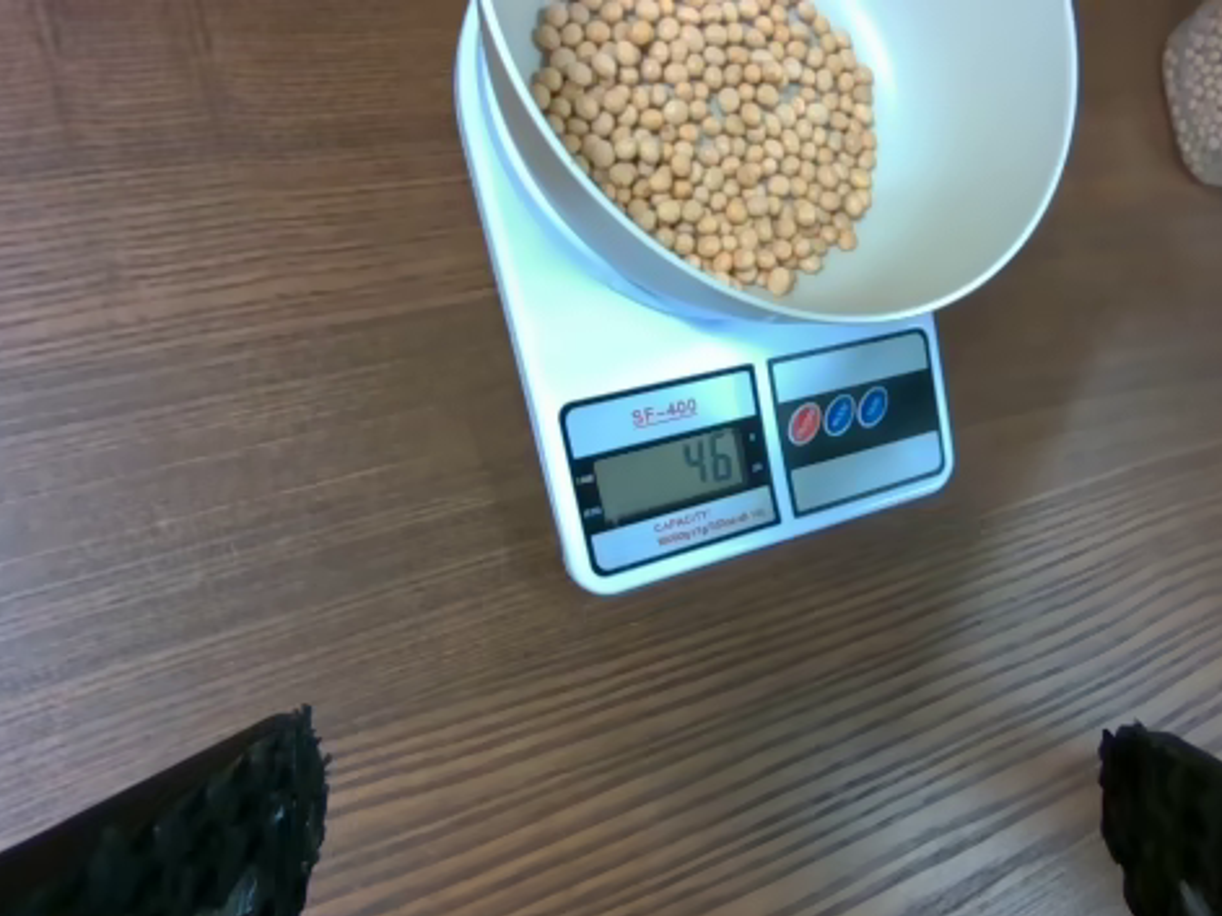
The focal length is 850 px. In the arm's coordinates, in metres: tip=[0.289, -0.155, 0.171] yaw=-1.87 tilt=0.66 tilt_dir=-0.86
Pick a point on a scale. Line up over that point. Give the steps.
Scale: at (735, 432)
Spot straight below the gripper: (509, 622)
Offset right in the image ≈ 0.069 m
Offset up in the image ≈ 0.062 m
Image right, in the arm's axes = (cos(yaw), sin(yaw)) = (cos(-1.87), sin(-1.87)) = (-0.295, -0.956)
Image up, in the arm's axes = (-sin(yaw), cos(yaw)) = (0.956, -0.295)
Move = offset right × image right + offset up × image up = 0.069 × (-0.295, -0.956) + 0.062 × (0.956, -0.295) = (0.039, -0.084) m
Goal = tip + move = (0.289, -0.155) + (0.039, -0.084) = (0.328, -0.239) m
Distance to move = √(0.039² + (-0.084)²) = 0.093 m
Lined up to begin with (within 0.02 m)? 0.093 ≥ 0.02, so no
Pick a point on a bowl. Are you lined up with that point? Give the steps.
Bowl: at (971, 60)
Spot straight below the gripper: (509, 622)
Offset right in the image ≈ 0.125 m
Offset up in the image ≈ 0.175 m
Image right, in the arm's axes = (cos(yaw), sin(yaw)) = (cos(-1.87), sin(-1.87)) = (-0.295, -0.956)
Image up, in the arm's axes = (-sin(yaw), cos(yaw)) = (0.956, -0.295)
Move = offset right × image right + offset up × image up = 0.125 × (-0.295, -0.956) + 0.175 × (0.956, -0.295) = (0.130, -0.171) m
Goal = tip + move = (0.289, -0.155) + (0.130, -0.171) = (0.419, -0.326) m
Distance to move = √(0.130² + (-0.171)²) = 0.215 m
Lined up (within 0.02 m)? 0.215 ≥ 0.02, so no
